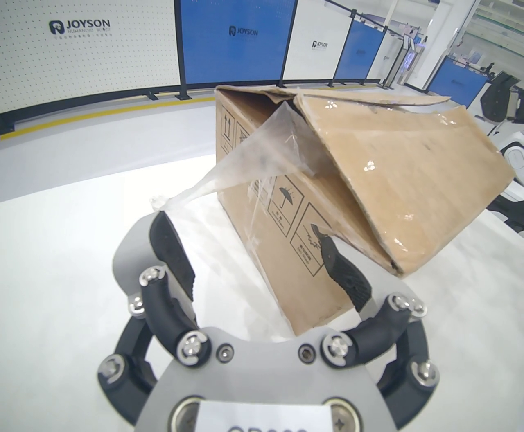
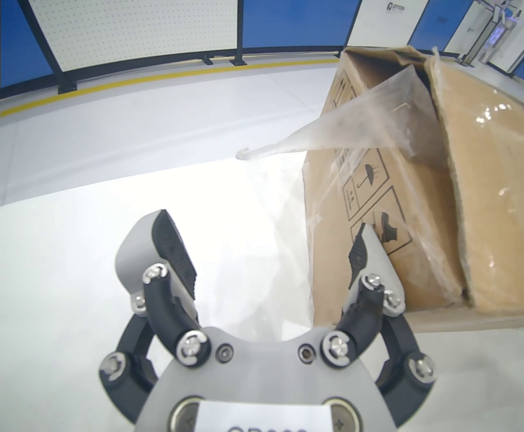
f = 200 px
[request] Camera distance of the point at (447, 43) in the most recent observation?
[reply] It's roughly 3.038 m from the lens.
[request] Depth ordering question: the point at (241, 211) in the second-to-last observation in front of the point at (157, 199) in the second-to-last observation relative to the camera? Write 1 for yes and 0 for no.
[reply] 1
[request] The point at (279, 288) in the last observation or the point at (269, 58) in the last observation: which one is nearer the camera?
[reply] The point at (279, 288) in the last observation.
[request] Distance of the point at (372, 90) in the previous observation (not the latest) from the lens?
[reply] The depth is 4.033 m.
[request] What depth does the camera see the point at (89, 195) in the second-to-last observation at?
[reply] Maybe 0.280 m.
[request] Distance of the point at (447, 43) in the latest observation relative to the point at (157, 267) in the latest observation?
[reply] ~5.414 m
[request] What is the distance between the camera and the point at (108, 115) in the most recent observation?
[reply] 1.266 m, roughly.
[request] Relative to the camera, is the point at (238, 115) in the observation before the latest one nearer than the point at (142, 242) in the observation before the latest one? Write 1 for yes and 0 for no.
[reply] 0
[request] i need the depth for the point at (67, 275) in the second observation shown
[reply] Its depth is about 0.190 m.
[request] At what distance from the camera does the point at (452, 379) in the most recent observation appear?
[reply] The point at (452, 379) in the most recent observation sits about 0.180 m away.
